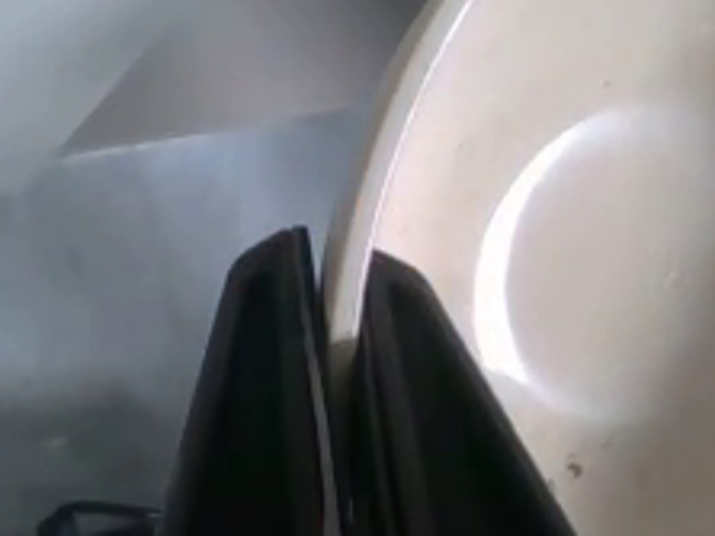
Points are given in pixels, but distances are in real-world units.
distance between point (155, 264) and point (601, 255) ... 26in
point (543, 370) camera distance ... 7in
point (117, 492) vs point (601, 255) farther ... point (117, 492)
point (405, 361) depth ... 4in
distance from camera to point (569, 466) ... 7in
